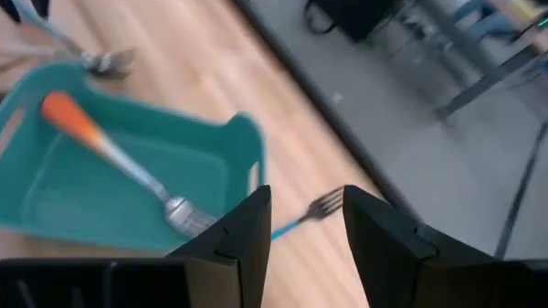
Aligning the claw with the teal tray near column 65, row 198 in the gripper's own frame takes 21cm to the left and 8cm down.
The axial distance from the jaws to the teal tray is 13cm.
Depth-wise, along the approach, the orange-handled fork lies in front of the fingers by 15cm.
Horizontally, the orange-handled fork is offset from the gripper to the left.
